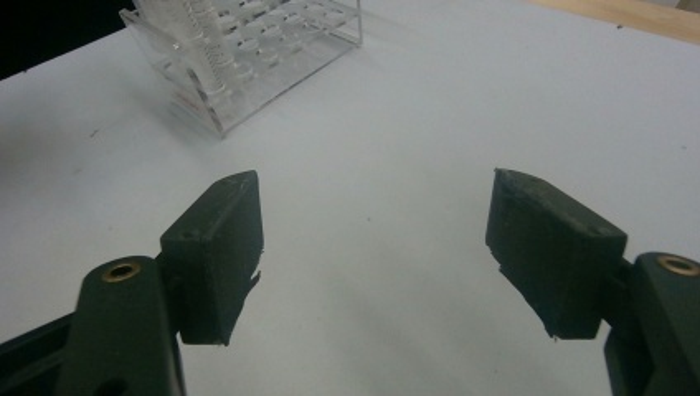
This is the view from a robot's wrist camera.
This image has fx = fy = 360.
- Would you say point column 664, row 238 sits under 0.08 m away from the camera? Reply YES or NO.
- NO
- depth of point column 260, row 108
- 0.280 m
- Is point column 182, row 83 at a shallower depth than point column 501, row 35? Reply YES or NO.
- YES
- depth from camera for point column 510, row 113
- 0.250 m
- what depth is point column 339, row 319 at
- 0.175 m
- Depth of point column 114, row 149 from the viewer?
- 0.267 m
